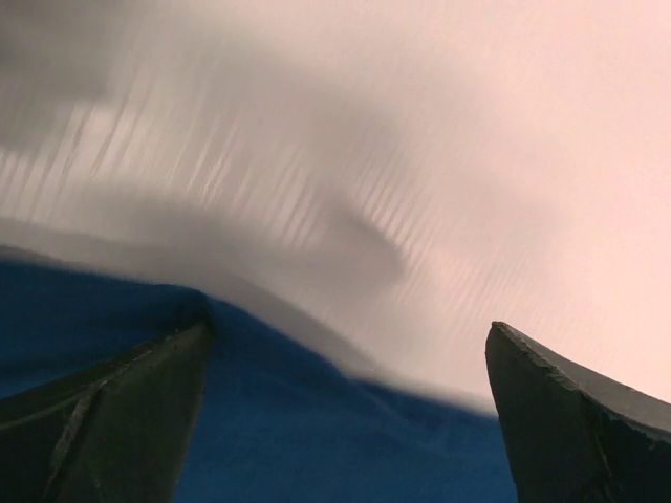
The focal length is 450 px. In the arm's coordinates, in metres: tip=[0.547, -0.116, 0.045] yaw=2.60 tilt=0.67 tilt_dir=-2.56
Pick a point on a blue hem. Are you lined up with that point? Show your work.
Blue hem: at (320, 441)
Spot straight below the gripper: (330, 305)
Gap right in the image ≈ -0.004 m
Gap up in the image ≈ -0.061 m
Image right, in the arm's axes = (cos(yaw), sin(yaw)) = (cos(2.60), sin(2.60)) = (-0.857, 0.516)
Image up, in the arm's axes = (-sin(yaw), cos(yaw)) = (-0.516, -0.857)
Move = gap right · image right + gap up · image up = -0.004 · (-0.857, 0.516) + (-0.061) · (-0.516, -0.857) = (0.035, 0.050) m
Goal = tip + move = (0.547, -0.116) + (0.035, 0.050) = (0.582, -0.066) m
Length of the move = √(0.035² + 0.050²) = 0.061 m
Lined up (within 0.02 m)? 0.061 ≥ 0.02, so no
